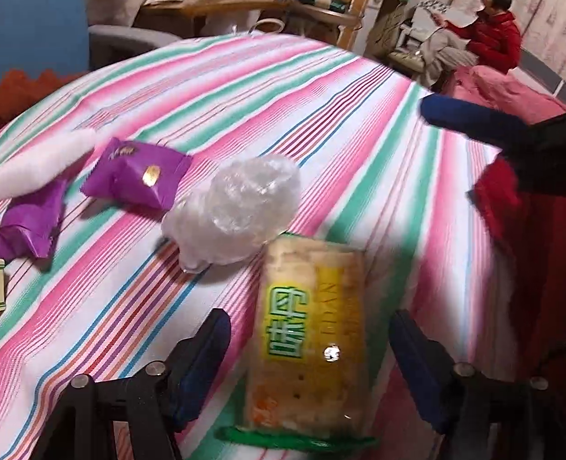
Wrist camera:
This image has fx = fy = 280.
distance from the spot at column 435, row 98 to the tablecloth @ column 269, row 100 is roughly 0.194 m
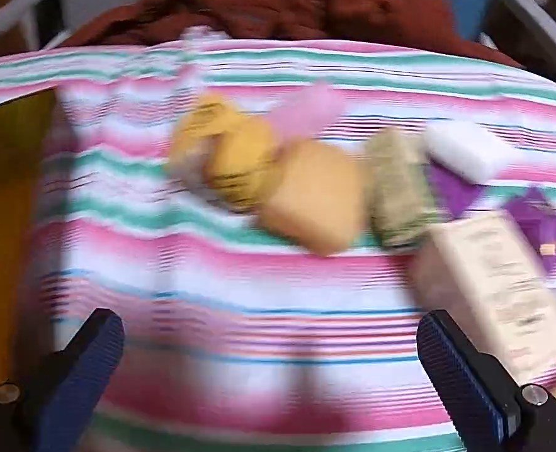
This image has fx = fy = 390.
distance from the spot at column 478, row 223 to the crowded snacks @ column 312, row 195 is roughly 0.097 m
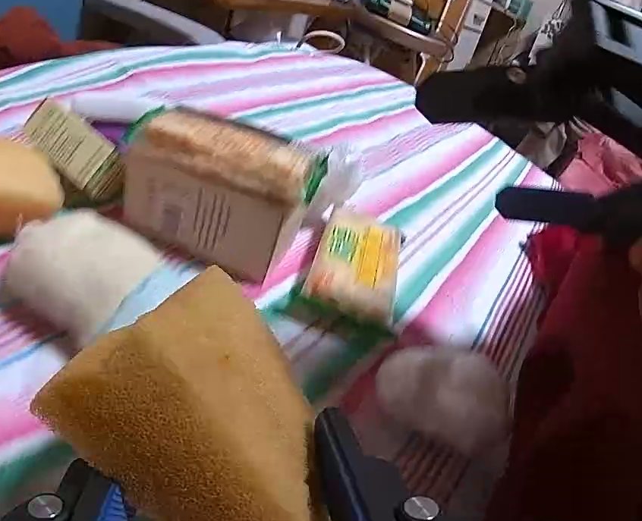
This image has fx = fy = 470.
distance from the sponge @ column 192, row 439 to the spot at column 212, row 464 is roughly 0.007 m
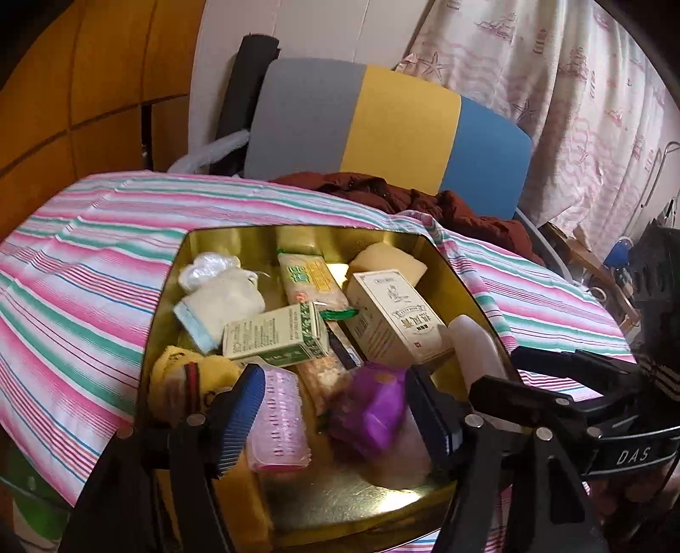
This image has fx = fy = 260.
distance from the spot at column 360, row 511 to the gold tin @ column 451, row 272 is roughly 0.236 m
